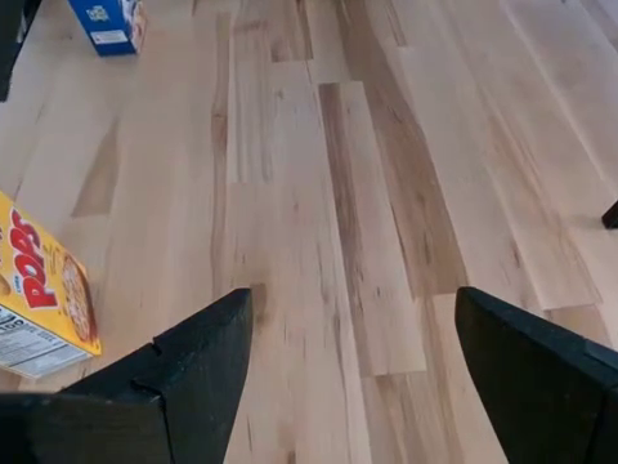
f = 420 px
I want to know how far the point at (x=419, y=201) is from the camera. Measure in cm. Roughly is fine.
Depth: 34 centimeters.
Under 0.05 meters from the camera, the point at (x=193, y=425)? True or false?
False.
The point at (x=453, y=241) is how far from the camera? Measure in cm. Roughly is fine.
Depth: 32 centimeters.
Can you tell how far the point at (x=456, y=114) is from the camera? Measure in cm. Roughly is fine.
Somewhere near 38 centimeters.
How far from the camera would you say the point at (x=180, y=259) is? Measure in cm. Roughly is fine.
Depth: 32 centimeters.
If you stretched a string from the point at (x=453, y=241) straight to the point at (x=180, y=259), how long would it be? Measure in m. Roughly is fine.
Approximately 0.21 meters.
